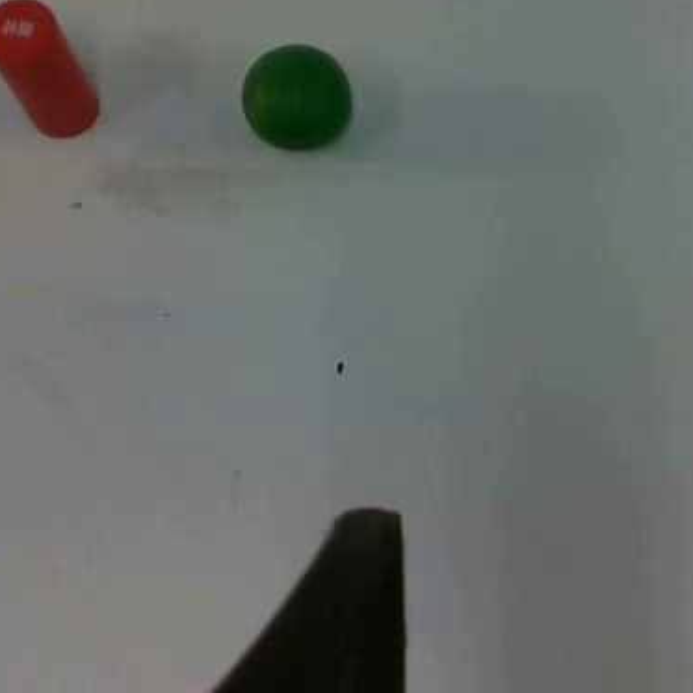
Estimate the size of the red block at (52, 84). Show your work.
Physical size: about 6.2 cm
Opposite edges: (1, 4), (82, 131)
Apparent size = sqrt((82 - 1)^2 + (131 - 4)^2) = 151 px
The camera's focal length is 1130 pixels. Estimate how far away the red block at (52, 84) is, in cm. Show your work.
Distance = focal length * physical size / apparent size = 1130 * 6.2 / 151 = 46.4 cm
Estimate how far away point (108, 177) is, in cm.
47.1
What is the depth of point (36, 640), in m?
0.397
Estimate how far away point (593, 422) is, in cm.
42.9
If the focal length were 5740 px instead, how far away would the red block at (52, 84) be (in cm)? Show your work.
Distance = focal length * physical size / apparent size = 5740 * 6.2 / 151 = 235.7 cm
